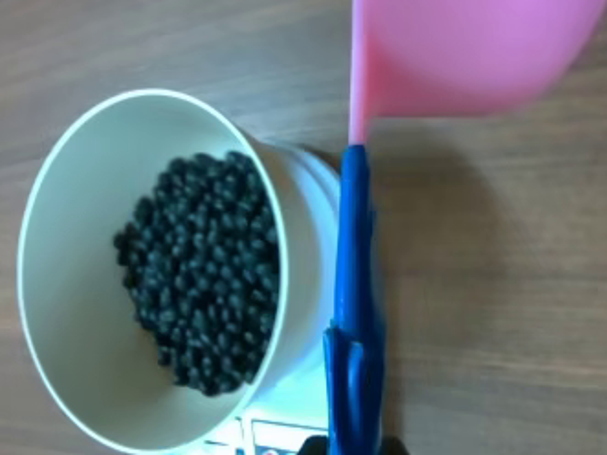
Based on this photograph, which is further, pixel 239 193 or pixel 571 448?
pixel 239 193

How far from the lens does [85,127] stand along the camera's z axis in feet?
1.00

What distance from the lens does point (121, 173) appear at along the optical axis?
1.106 feet

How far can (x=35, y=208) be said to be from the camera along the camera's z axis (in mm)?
321

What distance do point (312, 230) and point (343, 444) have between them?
218 millimetres

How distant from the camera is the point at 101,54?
1.488 ft

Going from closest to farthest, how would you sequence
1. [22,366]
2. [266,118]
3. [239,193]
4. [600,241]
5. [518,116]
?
[600,241] → [518,116] → [239,193] → [266,118] → [22,366]

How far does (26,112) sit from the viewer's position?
0.50m

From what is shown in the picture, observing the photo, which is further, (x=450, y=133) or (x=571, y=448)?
(x=450, y=133)

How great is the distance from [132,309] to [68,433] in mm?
166

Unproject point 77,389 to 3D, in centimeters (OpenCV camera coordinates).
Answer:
(-11.4, 8.3, 31.1)

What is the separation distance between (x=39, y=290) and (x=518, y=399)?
255 millimetres

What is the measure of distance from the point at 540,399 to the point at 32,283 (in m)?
0.27

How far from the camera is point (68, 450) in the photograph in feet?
1.50

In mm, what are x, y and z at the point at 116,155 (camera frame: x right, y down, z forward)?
(-98, -38, 326)

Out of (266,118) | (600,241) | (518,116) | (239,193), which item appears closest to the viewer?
(600,241)

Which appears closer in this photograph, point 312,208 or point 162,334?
point 312,208

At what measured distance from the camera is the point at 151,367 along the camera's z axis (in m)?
0.34

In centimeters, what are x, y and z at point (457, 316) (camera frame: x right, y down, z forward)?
(8.1, 4.6, 30.2)

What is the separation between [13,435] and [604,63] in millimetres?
498

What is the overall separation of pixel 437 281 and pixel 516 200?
5.8 cm

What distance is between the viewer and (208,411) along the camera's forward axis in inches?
11.84

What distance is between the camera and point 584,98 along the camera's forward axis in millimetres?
274
